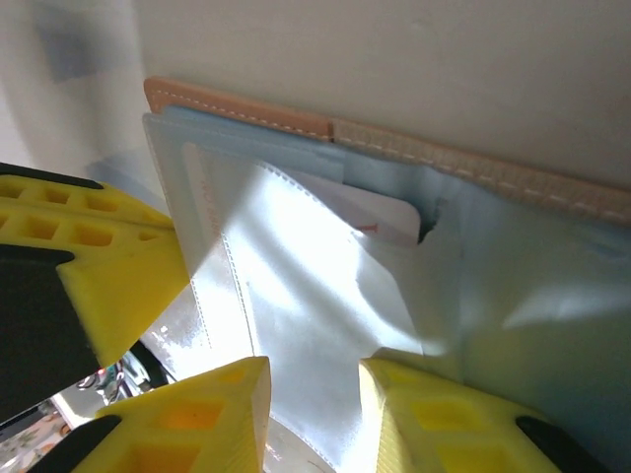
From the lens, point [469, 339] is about 7 centimeters away.
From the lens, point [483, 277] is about 6 centimeters away.
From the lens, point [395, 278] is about 7 centimeters away.
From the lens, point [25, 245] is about 9 centimeters away.
